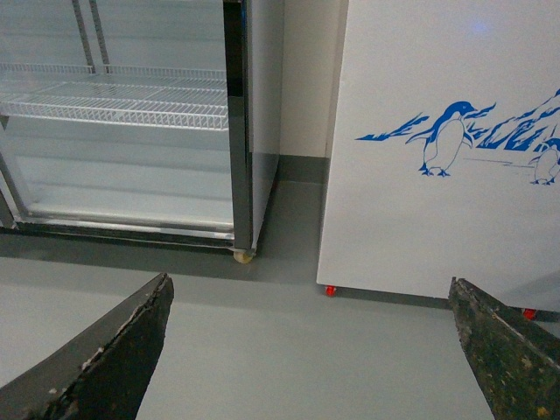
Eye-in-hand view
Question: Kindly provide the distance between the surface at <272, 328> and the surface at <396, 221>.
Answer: ~34.7 centimetres

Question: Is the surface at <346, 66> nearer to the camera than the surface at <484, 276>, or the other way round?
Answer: the surface at <346, 66>

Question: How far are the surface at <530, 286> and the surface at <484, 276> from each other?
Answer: ~9.0 centimetres

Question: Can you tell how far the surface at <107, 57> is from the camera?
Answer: ~85.3 centimetres

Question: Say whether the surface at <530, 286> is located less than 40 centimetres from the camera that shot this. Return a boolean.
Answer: false

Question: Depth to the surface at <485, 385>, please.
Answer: ~8.4 centimetres

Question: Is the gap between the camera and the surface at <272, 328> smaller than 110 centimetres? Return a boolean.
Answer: true

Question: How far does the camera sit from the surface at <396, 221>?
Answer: ~65.8 centimetres

